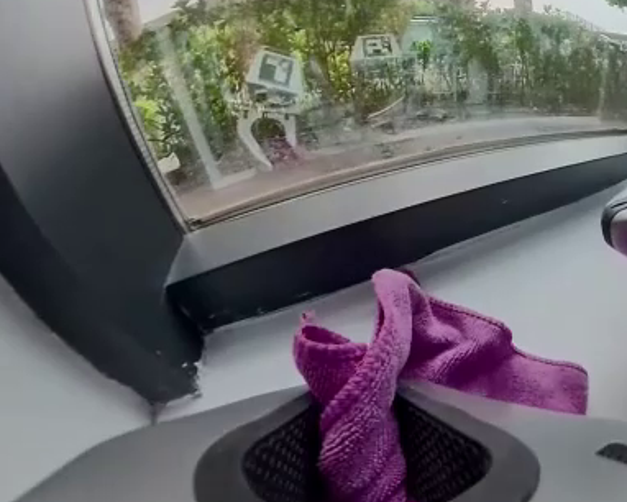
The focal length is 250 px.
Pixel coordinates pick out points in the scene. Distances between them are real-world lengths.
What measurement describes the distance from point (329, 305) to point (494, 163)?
0.680 feet

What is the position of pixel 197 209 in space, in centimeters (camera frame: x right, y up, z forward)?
(-10.7, 3.9, 22.3)

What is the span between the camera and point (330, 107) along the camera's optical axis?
0.675 feet

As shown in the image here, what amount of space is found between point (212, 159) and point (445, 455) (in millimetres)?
245

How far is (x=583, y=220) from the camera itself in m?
0.172

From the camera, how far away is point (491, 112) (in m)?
0.224

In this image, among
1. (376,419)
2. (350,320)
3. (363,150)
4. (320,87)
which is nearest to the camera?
(376,419)

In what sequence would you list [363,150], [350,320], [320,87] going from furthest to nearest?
[363,150]
[320,87]
[350,320]

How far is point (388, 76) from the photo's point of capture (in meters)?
0.197

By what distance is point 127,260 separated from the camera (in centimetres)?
12.9

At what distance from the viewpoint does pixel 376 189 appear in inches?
7.66

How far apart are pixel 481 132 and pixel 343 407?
0.312m

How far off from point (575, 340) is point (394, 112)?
24.5cm

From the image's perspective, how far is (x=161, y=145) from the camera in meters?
0.190

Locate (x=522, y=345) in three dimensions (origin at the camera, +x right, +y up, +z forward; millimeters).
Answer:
(129, -59, 115)

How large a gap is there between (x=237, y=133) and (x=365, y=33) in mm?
141

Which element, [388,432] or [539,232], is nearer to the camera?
[388,432]

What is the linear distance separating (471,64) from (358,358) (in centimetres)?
30.3

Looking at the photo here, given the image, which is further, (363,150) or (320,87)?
(363,150)

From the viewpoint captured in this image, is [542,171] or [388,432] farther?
[542,171]

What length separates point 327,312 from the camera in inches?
6.90

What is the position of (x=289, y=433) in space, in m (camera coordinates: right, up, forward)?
(-0.010, -0.059, 0.069)

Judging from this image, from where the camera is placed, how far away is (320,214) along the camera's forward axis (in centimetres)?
18.2
